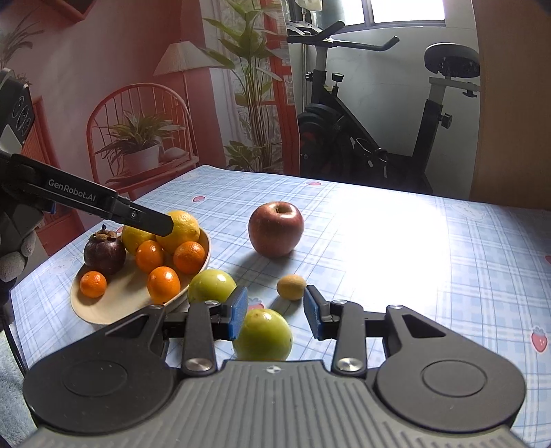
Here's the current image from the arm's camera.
> Is the surface at (71, 85) farther from the camera than the surface at (463, 206)?
A: No B: Yes
B
> Is the surface at (182, 87) farther from the camera than the surface at (244, 220)?
A: No B: Yes
B
> Is the surface at (252, 36) farther from the camera than the surface at (396, 236)?
A: No B: Yes
B
> how far is it the surface at (252, 36) to the surface at (244, 220)
A: 93.0 cm B: 136.8 cm C: 63.3 cm D: 201.2 cm
A
